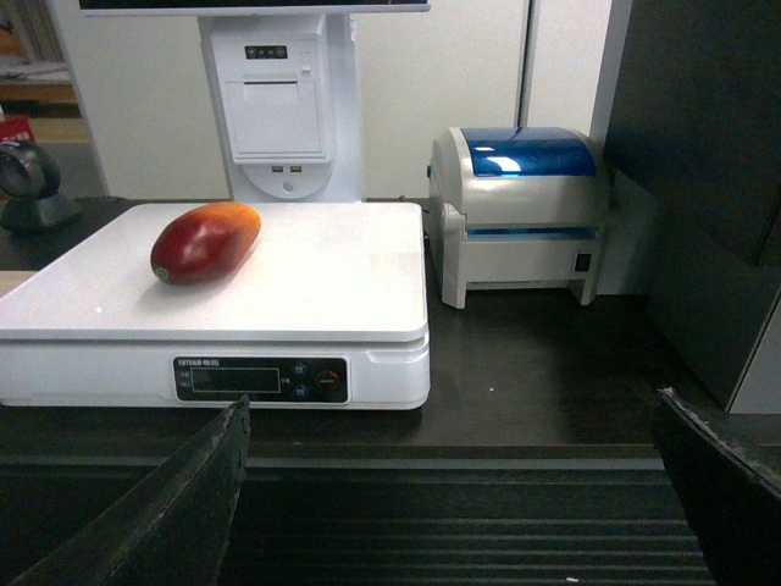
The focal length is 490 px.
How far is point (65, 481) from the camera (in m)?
0.40
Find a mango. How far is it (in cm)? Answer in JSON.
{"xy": [204, 243], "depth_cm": 39.0}
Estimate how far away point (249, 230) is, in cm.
44.0
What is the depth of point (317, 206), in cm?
59.4
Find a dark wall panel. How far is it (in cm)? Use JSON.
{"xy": [709, 183], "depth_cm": 32.4}
